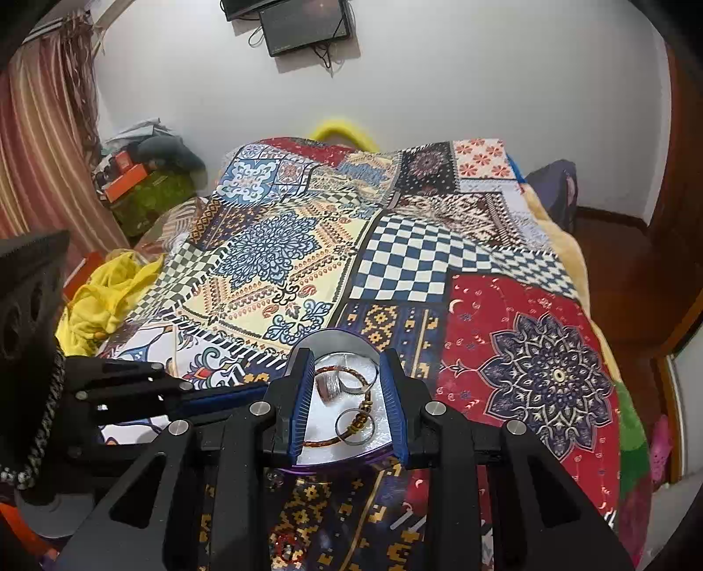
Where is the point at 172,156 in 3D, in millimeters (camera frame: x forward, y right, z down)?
(1256, -1022, -812)

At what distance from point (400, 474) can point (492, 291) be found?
0.532ft

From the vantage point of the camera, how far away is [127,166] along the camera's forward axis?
1029 mm

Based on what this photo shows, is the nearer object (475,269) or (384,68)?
(475,269)

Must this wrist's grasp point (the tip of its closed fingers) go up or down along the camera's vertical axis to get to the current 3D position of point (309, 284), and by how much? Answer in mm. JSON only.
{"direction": "up", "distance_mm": 43}

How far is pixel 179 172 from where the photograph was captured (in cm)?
137.9

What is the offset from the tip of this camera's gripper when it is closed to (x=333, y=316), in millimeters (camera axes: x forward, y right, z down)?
(107, -9, -14)

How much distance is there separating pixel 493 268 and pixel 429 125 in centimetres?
116.6

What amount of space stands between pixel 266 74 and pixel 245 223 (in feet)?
3.66

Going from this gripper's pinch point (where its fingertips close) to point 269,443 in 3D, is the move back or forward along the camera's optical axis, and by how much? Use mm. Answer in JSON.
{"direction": "back", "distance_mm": 62}

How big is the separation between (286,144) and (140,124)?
4.385ft

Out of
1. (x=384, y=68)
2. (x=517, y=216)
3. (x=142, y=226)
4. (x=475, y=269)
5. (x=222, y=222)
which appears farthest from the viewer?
(x=142, y=226)

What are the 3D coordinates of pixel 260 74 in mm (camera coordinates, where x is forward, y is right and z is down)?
(1002, -412, -1093)

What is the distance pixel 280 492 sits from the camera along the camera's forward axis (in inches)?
5.20

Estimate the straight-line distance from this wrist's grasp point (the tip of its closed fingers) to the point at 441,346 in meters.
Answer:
0.09

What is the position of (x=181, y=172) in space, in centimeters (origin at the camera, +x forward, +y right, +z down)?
(139.5, -102.6, -75.3)

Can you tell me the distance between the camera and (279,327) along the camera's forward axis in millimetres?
238

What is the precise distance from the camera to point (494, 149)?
500 millimetres

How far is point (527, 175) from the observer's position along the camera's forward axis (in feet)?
3.40

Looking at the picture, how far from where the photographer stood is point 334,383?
16.1cm

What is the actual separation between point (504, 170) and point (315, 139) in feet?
3.39

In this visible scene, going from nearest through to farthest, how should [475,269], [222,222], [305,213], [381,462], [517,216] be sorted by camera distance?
1. [381,462]
2. [475,269]
3. [305,213]
4. [517,216]
5. [222,222]

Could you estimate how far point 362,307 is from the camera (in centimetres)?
23.3

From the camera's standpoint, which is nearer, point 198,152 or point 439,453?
point 439,453

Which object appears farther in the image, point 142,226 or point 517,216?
point 142,226

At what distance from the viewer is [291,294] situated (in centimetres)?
25.7

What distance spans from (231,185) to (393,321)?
0.51m
